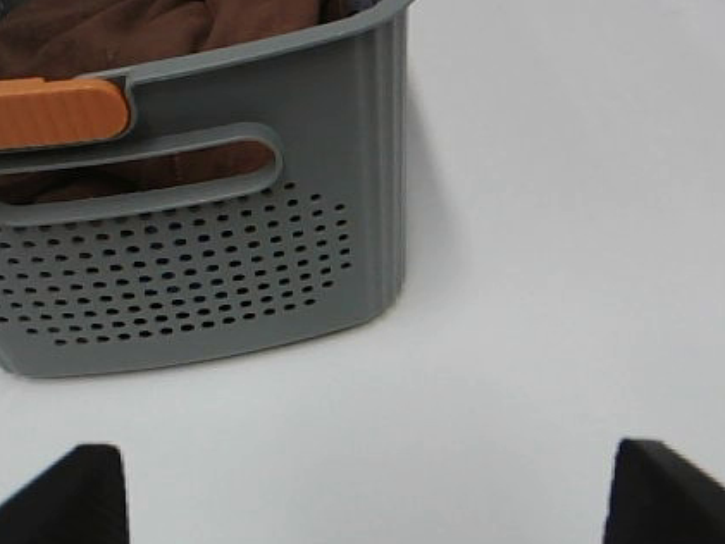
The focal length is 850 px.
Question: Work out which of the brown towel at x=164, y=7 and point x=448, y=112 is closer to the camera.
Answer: The brown towel at x=164, y=7 is the nearer one.

